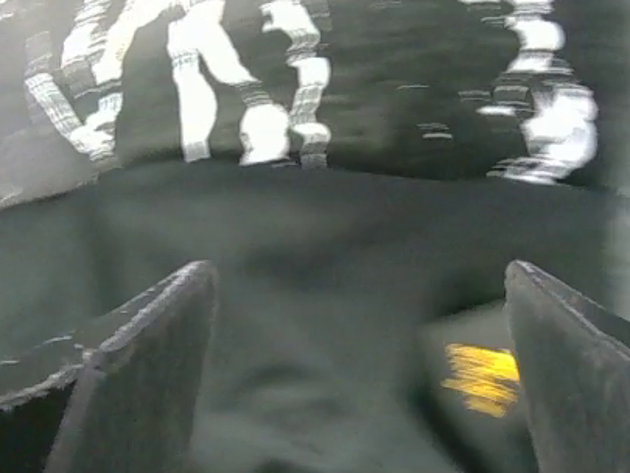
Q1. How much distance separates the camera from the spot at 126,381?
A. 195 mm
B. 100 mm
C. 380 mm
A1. B. 100 mm

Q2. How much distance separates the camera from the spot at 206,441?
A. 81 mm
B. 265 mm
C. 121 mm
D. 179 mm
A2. B. 265 mm

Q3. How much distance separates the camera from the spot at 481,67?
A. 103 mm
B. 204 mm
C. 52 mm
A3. B. 204 mm

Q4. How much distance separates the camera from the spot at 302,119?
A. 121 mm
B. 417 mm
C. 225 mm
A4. C. 225 mm

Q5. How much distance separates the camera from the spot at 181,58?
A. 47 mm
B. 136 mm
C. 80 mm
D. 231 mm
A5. D. 231 mm

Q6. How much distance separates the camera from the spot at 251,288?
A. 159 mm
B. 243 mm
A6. B. 243 mm

